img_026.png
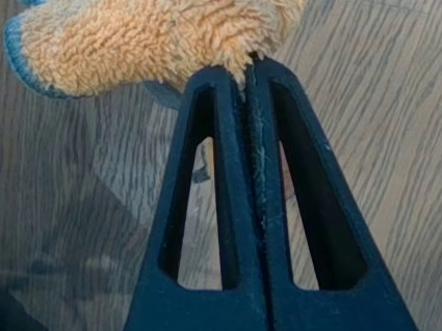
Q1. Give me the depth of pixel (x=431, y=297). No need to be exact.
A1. I'd estimate 0.55 metres.

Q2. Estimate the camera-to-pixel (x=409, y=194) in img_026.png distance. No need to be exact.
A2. Approximately 0.50 metres.

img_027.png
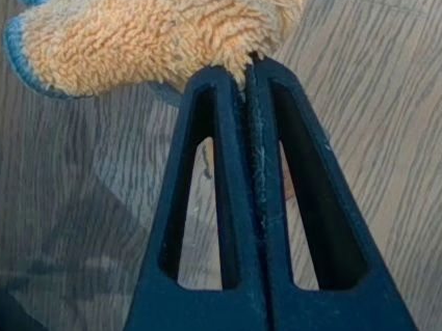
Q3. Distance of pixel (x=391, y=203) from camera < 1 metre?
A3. Yes

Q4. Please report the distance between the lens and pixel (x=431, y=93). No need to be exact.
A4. It's about 0.46 metres away.

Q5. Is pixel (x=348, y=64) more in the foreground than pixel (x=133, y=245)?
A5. Yes

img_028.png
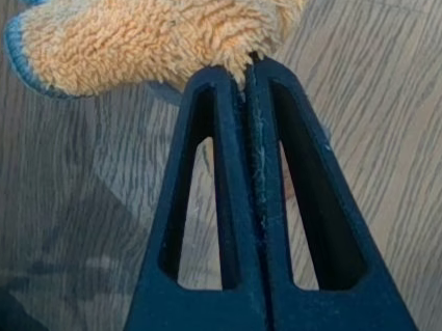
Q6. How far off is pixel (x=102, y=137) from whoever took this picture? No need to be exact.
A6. Around 0.48 metres.

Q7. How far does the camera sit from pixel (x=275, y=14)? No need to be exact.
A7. 0.14 metres, roughly.

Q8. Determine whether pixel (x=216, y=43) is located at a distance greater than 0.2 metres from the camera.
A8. No

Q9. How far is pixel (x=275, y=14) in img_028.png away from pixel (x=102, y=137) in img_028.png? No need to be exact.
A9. Approximately 0.36 metres.

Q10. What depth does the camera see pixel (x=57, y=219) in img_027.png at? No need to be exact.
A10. It's about 0.51 metres away.

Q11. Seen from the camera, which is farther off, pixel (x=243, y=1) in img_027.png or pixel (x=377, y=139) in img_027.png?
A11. Farther: pixel (x=377, y=139) in img_027.png

